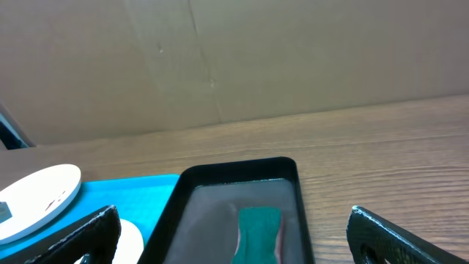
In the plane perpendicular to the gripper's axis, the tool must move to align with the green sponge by 0.027 metres to the right and 0.147 metres down.
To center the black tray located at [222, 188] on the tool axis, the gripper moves 0.019 metres to the left and 0.183 metres down.
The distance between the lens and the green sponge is 0.251 metres.
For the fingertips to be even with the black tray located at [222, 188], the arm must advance 0.253 metres.
